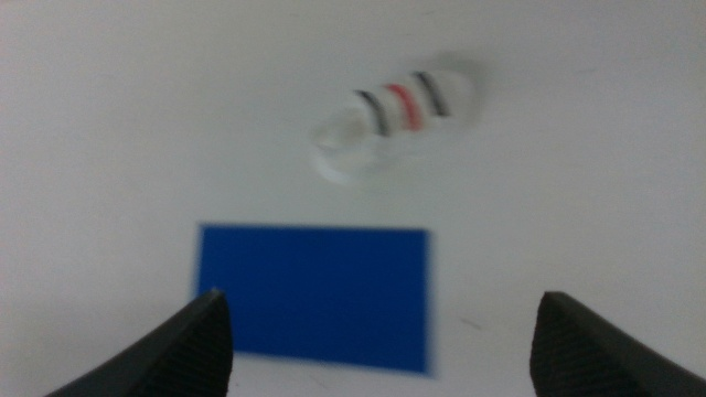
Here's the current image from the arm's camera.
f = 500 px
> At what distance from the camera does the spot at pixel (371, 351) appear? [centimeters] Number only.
36.1
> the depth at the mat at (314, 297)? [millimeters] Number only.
384
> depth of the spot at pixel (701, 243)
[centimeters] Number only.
31.2
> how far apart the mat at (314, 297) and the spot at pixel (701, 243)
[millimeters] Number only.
261
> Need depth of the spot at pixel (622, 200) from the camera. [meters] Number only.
0.332
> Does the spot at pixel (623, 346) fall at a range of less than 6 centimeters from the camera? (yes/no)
no
